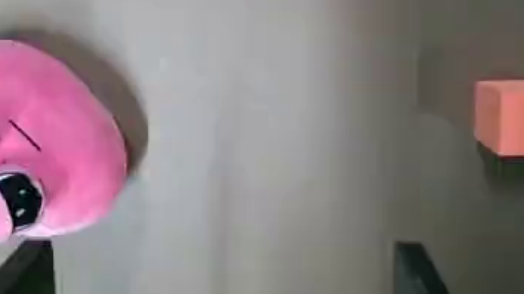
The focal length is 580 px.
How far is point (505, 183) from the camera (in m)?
0.601
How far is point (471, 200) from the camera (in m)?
0.604
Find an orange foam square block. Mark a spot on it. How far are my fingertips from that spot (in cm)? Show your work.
Where the fingertips would meet: at (226, 251), depth ≈ 15.6 cm
Orange foam square block: at (518, 113), depth ≈ 52.5 cm
Forward = object depth - fingertip depth = 52.5 - 15.6 = 36.9 cm
Right of the fingertips ≈ 24.8 cm
Down from the fingertips ≈ -0.7 cm
Total distance = √(forward² + right² + down²) = √(36.9² + 24.8² + (-0.7)²) = 44.5 cm
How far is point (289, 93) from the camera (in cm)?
58.7
